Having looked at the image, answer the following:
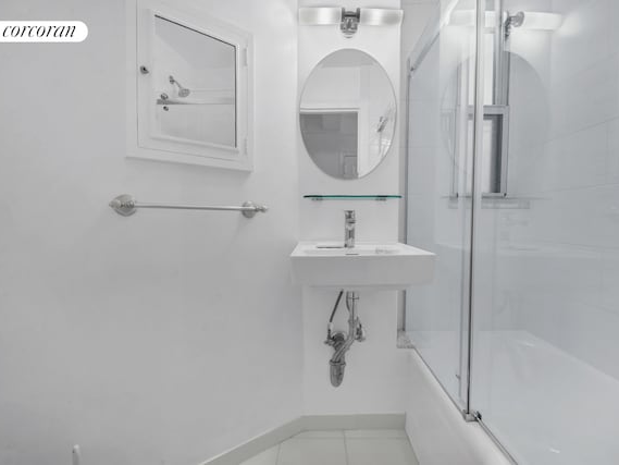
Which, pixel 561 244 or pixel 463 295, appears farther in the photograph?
pixel 463 295

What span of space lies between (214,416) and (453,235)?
109 centimetres

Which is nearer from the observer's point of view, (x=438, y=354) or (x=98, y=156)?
(x=98, y=156)

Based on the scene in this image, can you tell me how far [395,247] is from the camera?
151 cm

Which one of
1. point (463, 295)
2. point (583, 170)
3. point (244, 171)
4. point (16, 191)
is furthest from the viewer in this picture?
point (244, 171)

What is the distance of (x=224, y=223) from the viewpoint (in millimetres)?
1309

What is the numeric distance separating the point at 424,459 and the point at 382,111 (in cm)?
144

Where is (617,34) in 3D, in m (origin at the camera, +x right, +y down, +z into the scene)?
(0.67, -0.43, 0.74)

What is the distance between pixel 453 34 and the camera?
1.24m

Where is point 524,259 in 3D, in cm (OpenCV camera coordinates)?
(57, 7, 91)

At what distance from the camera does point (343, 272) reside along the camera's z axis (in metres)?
1.19

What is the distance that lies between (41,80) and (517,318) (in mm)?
1435

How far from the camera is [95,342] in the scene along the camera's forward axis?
105cm

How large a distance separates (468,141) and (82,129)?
1156mm

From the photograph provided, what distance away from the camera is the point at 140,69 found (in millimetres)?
1074

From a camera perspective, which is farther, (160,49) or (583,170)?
(160,49)

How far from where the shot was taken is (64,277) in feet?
3.30

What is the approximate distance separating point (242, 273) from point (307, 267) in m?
0.31

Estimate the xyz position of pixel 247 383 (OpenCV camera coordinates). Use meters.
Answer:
(-0.24, 0.60, 1.39)

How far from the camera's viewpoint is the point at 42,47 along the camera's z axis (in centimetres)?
96

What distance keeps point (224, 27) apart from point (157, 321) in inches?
41.8

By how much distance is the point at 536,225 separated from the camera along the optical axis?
885 millimetres

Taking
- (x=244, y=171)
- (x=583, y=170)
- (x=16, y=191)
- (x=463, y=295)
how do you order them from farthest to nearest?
(x=244, y=171), (x=463, y=295), (x=16, y=191), (x=583, y=170)
